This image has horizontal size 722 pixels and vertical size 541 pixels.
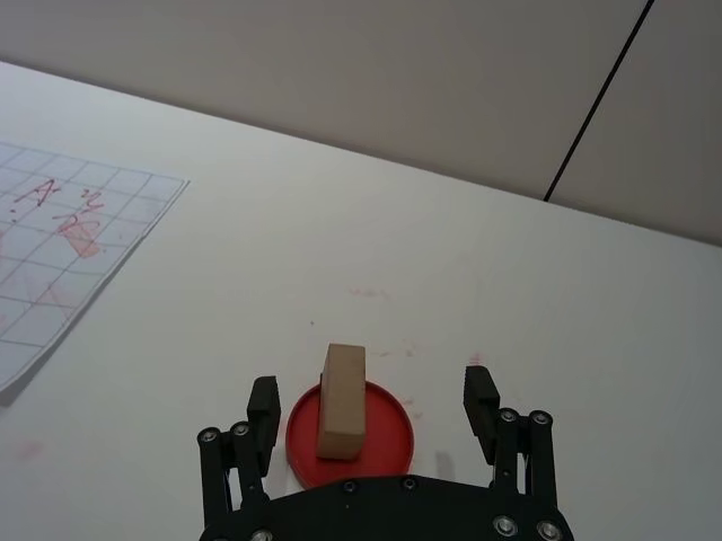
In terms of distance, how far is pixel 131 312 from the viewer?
264 millimetres

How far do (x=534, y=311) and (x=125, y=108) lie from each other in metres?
0.399

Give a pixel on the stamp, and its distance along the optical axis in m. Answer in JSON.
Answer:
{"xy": [341, 399], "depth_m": 0.211}

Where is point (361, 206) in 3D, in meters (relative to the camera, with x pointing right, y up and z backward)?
(-0.002, 0.053, -0.369)

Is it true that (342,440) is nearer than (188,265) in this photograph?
Yes

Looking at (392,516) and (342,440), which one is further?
(342,440)

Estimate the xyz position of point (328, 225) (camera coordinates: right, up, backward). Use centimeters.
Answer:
(-2.7, 3.5, -34.6)

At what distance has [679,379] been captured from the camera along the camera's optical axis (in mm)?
309

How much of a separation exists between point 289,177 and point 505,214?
19.3 cm

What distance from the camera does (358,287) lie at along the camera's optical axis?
30.8 centimetres

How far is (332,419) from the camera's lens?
20.2 cm

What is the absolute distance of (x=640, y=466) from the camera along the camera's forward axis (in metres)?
0.263

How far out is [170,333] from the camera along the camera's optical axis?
26.1 cm

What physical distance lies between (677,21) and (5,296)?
51.5 cm

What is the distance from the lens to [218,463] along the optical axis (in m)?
0.138

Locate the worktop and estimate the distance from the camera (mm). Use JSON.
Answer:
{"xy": [227, 237], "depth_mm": 318}

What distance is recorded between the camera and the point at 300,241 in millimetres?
327

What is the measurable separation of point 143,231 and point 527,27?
347 millimetres
